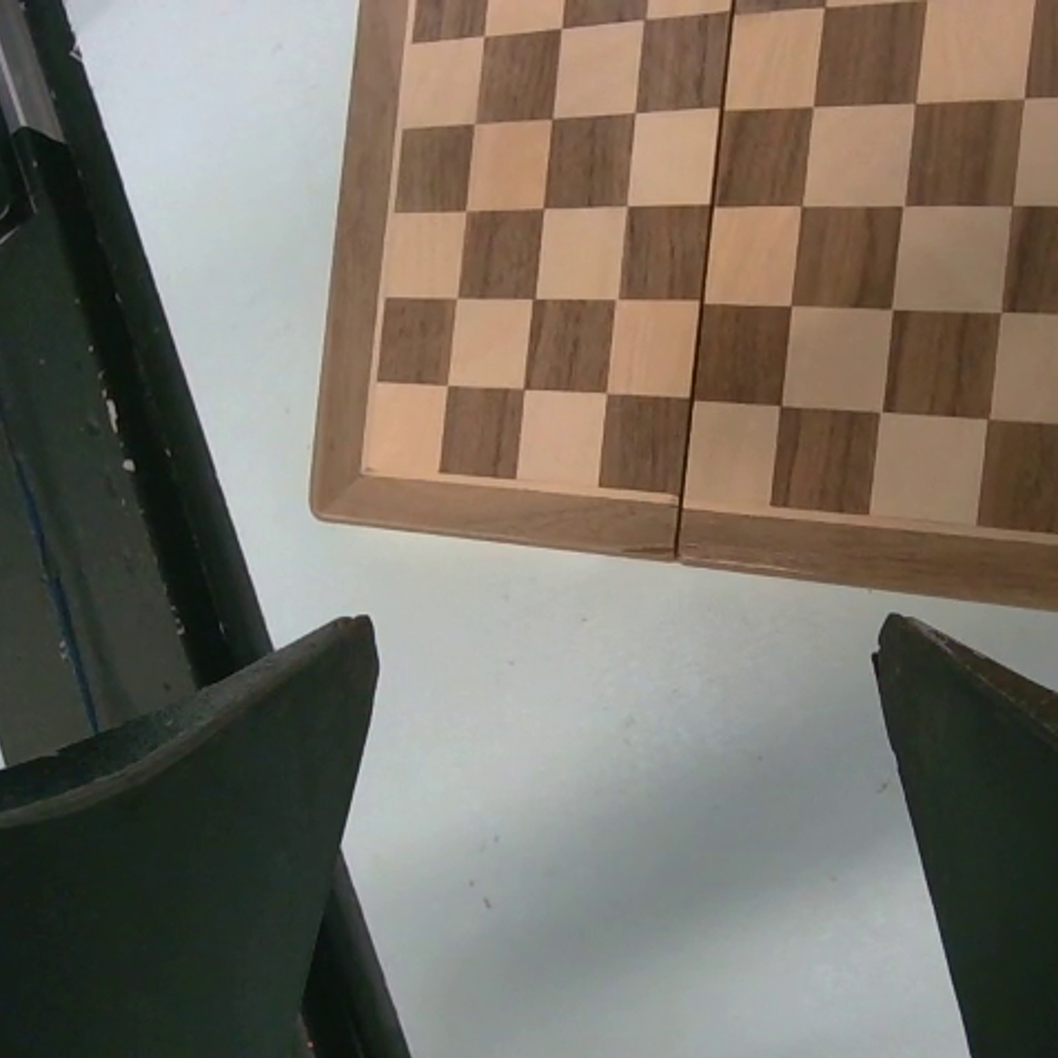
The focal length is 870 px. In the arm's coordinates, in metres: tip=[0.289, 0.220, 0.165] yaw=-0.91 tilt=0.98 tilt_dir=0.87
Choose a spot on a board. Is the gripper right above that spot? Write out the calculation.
Board: at (839, 289)
Going straight down, the gripper lands at: (759, 613)
Gap right in the image ≈ 0.030 m
Gap up in the image ≈ 0.097 m
Image right, in the arm's axes = (cos(yaw), sin(yaw)) = (cos(-0.91), sin(-0.91)) = (0.614, -0.790)
Image up, in the arm's axes = (-sin(yaw), cos(yaw)) = (0.790, 0.614)
Move = gap right * image right + gap up * image up = 0.030 * (0.614, -0.790) + 0.097 * (0.790, 0.614) = (0.095, 0.036) m
Goal = tip + move = (0.289, 0.220) + (0.095, 0.036) = (0.384, 0.256) m
Length of the move = sqrt(0.095^2 + 0.036^2) = 0.102 m
Lined up (within 0.02 m)? 0.102 >= 0.02, so no
